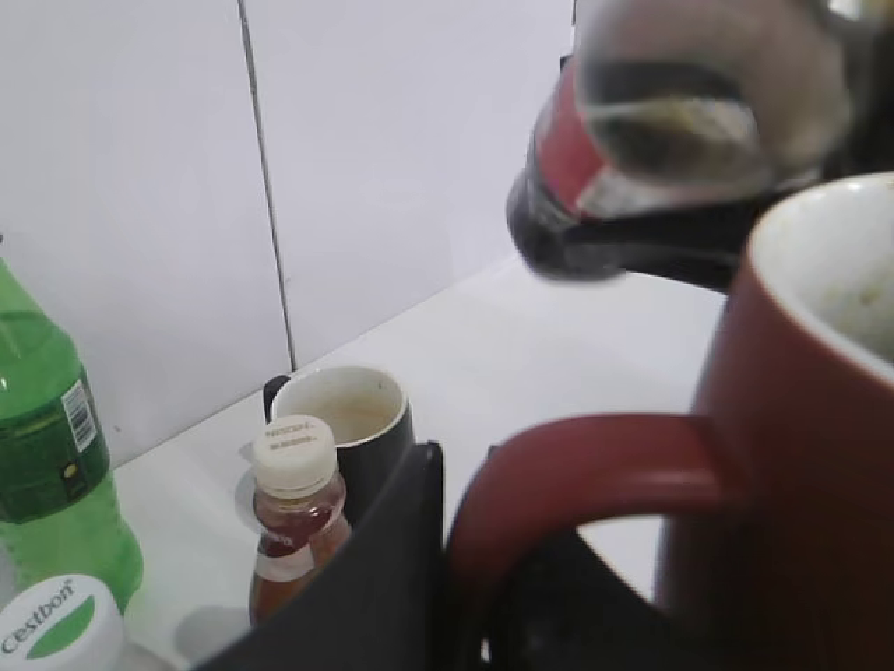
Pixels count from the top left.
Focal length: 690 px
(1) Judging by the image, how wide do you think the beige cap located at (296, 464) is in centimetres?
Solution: Roughly 3.1 cm.
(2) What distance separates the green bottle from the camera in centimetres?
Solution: I'd say 33.7 cm.
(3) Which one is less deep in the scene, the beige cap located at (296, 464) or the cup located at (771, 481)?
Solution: Going with the cup.
